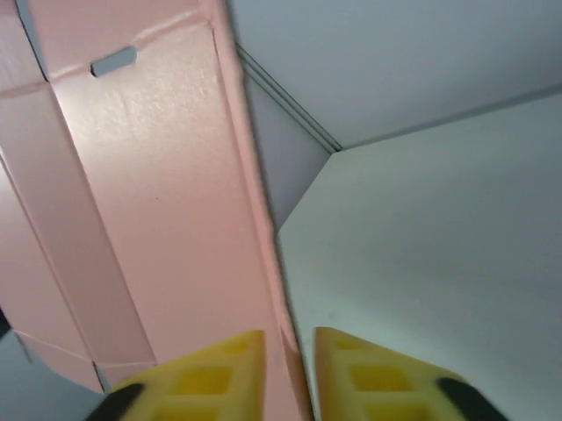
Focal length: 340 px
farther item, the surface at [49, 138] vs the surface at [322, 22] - the surface at [322, 22]
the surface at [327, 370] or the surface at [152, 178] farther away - the surface at [152, 178]
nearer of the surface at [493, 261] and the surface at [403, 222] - the surface at [493, 261]
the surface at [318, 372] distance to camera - 3 in
